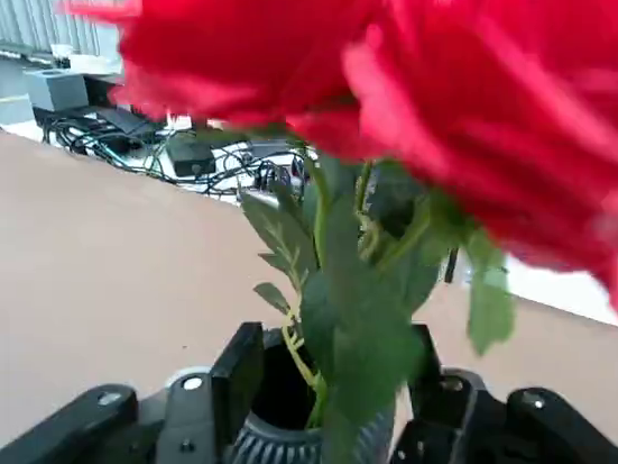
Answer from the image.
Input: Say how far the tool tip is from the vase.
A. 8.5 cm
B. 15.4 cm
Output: A
